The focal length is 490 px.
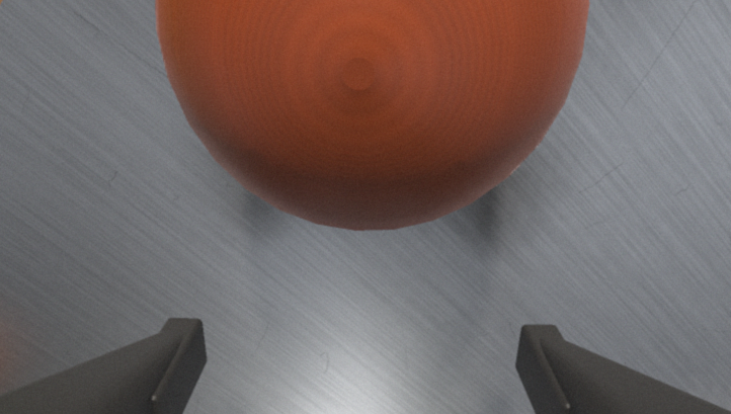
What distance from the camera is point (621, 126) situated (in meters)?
0.122

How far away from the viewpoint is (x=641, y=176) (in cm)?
12.7

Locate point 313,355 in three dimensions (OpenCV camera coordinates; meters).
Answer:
(-0.017, 0.049, 0.160)

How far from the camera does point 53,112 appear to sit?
0.414 ft

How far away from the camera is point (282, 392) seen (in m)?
0.169

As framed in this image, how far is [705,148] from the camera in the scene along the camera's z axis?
0.405ft

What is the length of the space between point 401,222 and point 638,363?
0.125m

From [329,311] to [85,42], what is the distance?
9.8cm

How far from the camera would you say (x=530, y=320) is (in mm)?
150

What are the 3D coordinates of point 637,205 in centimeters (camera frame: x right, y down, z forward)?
(7.3, 0.0, 13.1)

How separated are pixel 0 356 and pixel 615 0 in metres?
0.214

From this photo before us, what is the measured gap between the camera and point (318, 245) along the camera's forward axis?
0.141 m

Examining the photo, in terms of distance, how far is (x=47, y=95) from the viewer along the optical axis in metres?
0.124

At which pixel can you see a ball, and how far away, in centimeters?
(371,80), 5.3 centimeters
